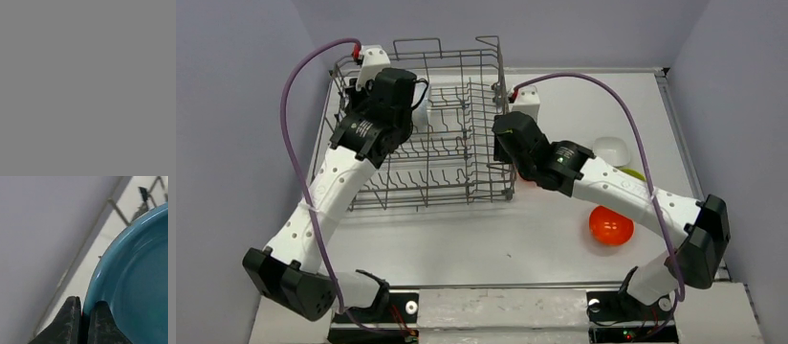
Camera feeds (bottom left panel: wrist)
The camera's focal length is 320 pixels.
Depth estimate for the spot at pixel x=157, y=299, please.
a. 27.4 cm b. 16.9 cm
b.
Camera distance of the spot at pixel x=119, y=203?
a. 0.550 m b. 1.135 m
a.
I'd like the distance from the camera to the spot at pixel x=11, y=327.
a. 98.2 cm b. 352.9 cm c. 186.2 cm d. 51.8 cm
d.
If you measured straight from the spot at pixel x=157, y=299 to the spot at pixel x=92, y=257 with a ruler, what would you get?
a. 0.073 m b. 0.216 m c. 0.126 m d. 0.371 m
d.
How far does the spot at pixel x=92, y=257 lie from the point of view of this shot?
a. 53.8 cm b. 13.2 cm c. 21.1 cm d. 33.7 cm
a.
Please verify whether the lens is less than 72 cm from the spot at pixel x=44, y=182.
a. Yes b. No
a.
